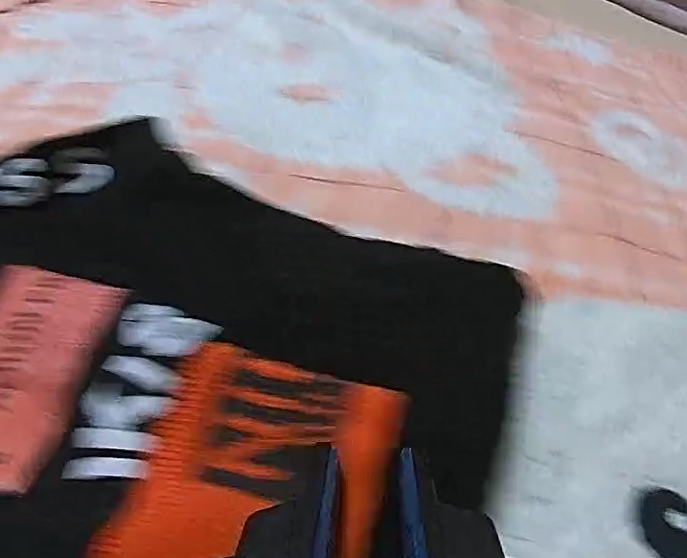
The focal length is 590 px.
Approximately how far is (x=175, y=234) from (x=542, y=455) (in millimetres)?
133

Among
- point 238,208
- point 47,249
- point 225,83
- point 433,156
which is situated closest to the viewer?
point 47,249

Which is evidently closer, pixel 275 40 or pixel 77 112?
pixel 77 112

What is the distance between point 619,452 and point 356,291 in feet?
0.305

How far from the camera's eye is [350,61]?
330 millimetres

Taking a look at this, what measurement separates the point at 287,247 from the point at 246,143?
0.094 metres

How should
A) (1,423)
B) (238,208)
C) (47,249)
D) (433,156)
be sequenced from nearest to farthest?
1. (1,423)
2. (47,249)
3. (238,208)
4. (433,156)

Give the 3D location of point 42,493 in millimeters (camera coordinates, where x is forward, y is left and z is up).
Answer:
(121, 72, -49)

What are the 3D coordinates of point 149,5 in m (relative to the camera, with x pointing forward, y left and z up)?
(0.402, 0.148, 0.210)

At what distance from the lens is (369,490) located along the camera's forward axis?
0.119 metres

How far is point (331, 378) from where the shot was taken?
139mm

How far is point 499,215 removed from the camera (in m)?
0.238

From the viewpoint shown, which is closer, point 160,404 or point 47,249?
point 160,404

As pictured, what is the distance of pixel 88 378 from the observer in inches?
5.64

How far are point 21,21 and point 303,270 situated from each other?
14.79 inches

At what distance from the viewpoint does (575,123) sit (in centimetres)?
30.9

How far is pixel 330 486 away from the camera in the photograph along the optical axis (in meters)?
0.097

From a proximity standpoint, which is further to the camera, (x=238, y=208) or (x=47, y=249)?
(x=238, y=208)

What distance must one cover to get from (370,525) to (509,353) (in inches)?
2.51

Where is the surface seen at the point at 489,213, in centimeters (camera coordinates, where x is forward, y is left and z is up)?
(23.8, -6.0, 2.7)

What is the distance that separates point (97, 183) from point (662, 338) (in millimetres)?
215

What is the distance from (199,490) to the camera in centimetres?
12.0

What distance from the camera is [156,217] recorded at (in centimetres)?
19.4
